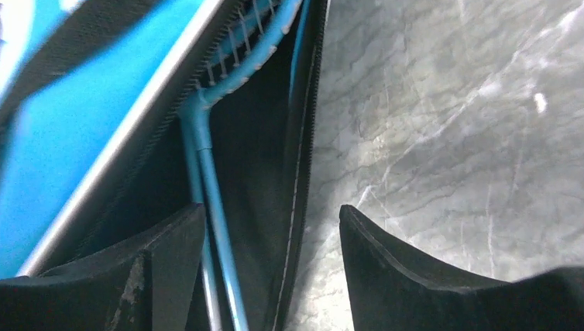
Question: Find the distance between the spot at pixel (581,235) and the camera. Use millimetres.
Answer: 142 millimetres.

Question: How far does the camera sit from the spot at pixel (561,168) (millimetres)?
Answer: 142 millimetres.

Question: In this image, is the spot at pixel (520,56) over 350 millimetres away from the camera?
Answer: No.

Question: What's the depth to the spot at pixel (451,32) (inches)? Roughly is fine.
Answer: 6 inches.

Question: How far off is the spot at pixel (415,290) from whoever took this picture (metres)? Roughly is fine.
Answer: 0.06 metres.

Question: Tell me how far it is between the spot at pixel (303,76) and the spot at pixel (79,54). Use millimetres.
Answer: 101 millimetres.

